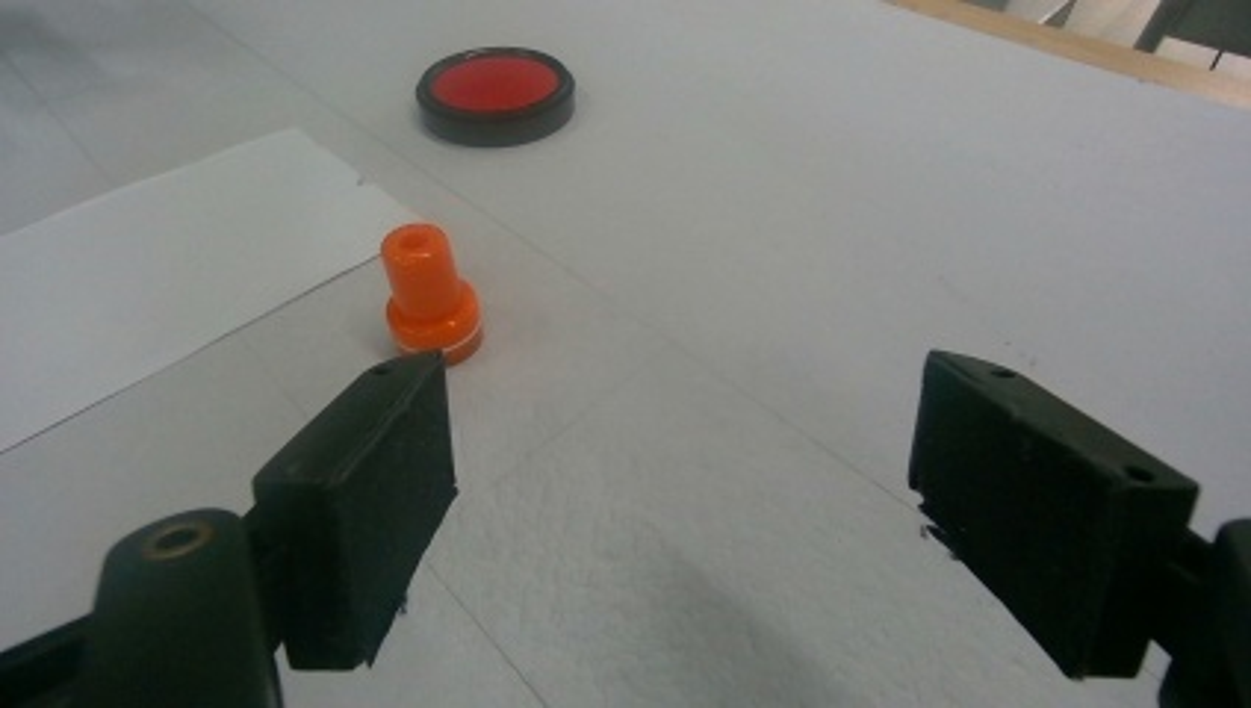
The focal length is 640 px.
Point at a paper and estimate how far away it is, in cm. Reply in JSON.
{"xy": [137, 275], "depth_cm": 21.3}
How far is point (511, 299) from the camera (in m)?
0.21
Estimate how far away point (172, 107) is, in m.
0.29
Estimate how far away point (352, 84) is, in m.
0.30
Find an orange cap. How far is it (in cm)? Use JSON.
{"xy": [432, 305], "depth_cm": 17.4}
